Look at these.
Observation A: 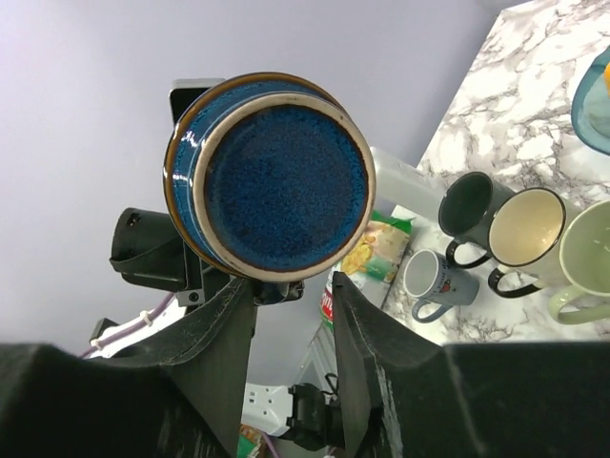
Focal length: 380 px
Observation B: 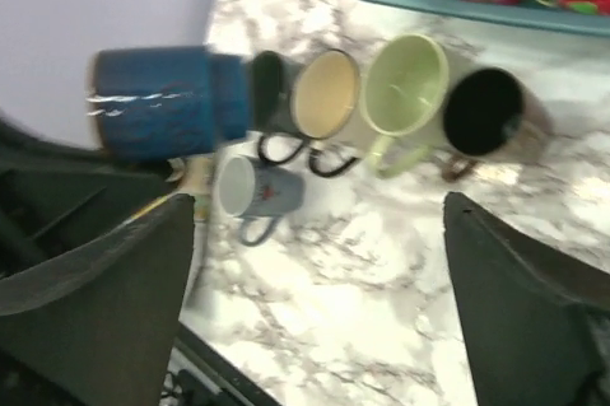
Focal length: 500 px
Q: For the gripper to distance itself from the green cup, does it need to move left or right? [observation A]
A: Left
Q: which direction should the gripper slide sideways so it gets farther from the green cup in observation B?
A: Left
